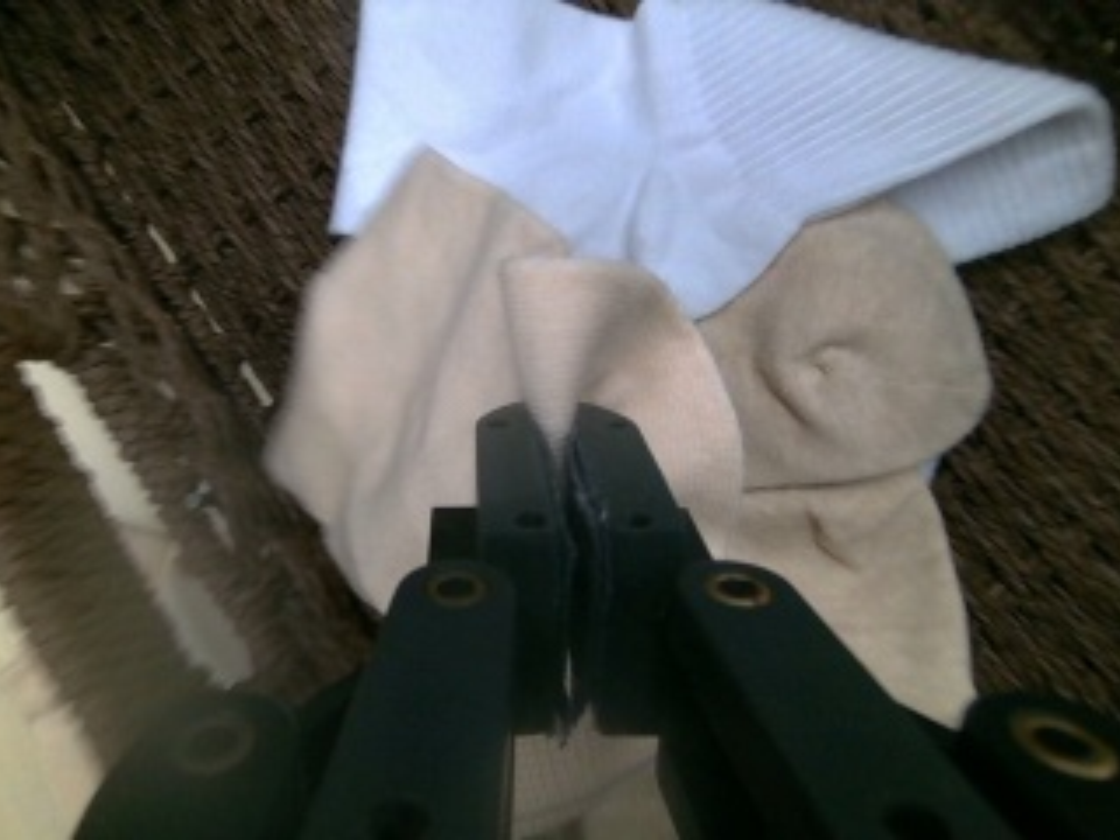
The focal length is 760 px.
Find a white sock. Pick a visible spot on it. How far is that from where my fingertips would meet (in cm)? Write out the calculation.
Where the fingertips would meet: pixel (542, 463), depth ≈ 11.2 cm
White sock: pixel (691, 127), depth ≈ 19.2 cm
Ahead = object depth - fingertip depth = 19.2 - 11.2 = 8.0 cm
Right of the fingertips ≈ 4.4 cm
Down from the fingertips ≈ -8.0 cm
Distance = √(ahead² + right² + down²) = √(8.0² + 4.4² + (-8.0)²) = 12.1 cm
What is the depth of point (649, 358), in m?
0.134
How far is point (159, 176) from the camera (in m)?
0.228
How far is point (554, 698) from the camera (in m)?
0.081
